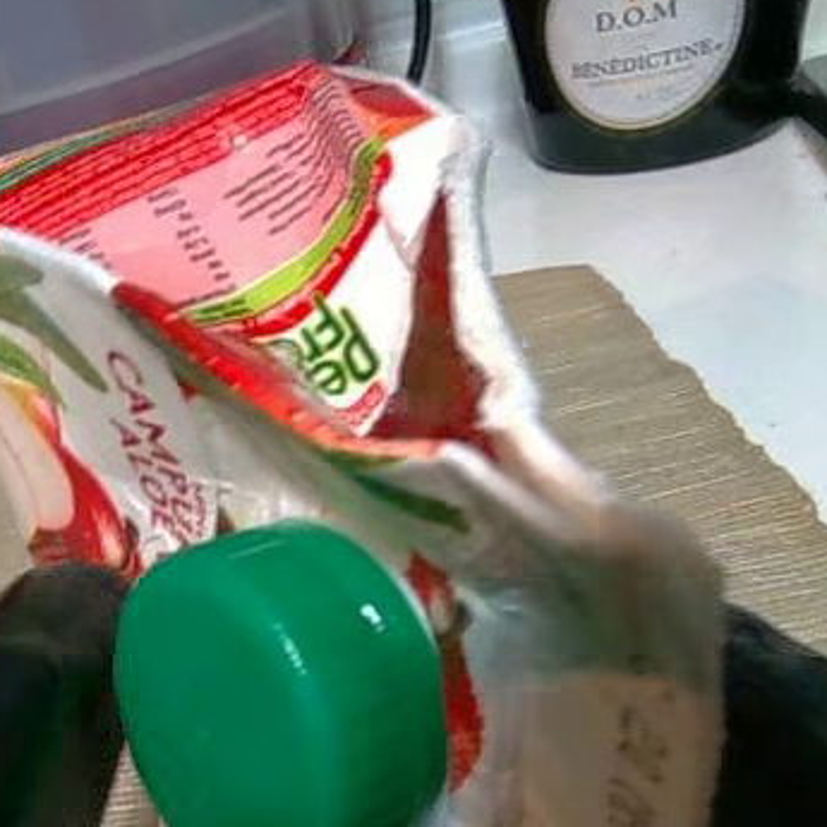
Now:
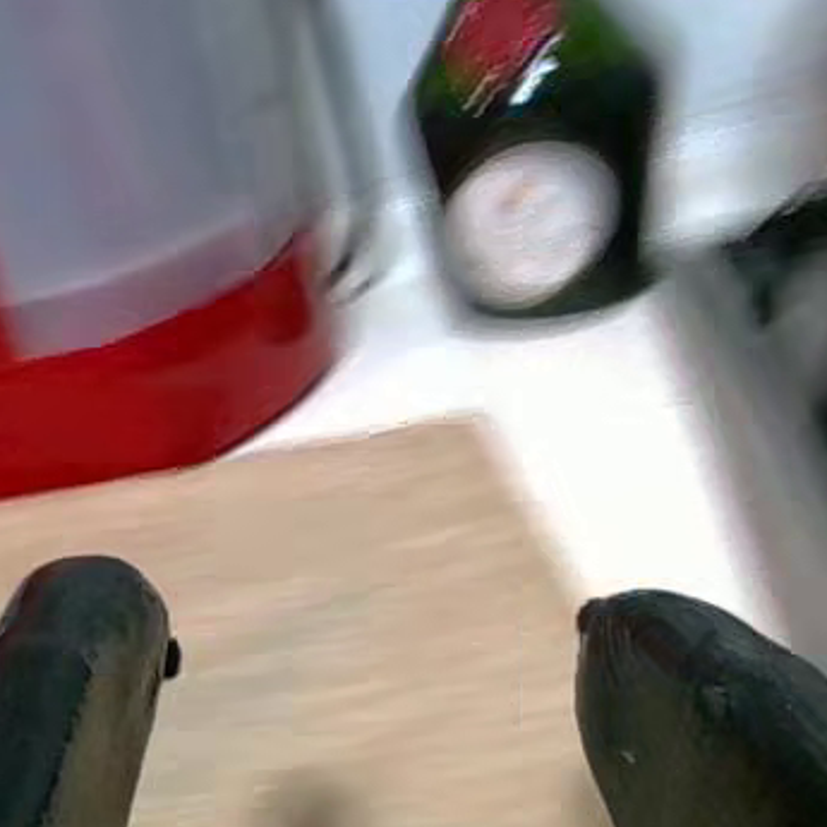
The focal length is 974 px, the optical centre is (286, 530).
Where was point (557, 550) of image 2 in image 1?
[745, 430]
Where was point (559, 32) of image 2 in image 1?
out of view
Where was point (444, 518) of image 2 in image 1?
[570, 393]
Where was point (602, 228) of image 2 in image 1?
[746, 36]
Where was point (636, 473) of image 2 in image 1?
out of view
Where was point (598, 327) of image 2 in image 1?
[729, 170]
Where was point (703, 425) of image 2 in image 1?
out of view
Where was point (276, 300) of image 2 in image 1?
hidden
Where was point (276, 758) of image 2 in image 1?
hidden
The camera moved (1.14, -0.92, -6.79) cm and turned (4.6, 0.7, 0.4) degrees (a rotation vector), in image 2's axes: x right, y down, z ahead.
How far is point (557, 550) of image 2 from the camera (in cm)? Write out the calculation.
Match in image 1: (745, 430)
Lens distortion: small
Without the rotation = (745, 430) rotated by (-4.6, -0.7, -0.4) degrees = (728, 506)
Shift in x = 728 − 557 = 171 px
Pixels from centre = 728 − 286 = 442 px
Depth = (focal length × move right − pixels from centre × move ahead) ÷ shift = (974 × 1.14 − 442 × (-6.79)) ÷ 171 = (1110.36 − (-3001.18)) ÷ 171 = 4111.54 ÷ 171 = 24.0 cm
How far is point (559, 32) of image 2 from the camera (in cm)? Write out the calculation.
Match in image 1: out of view, so can't triangulate
Estimated depth ≈ 33.7 cm
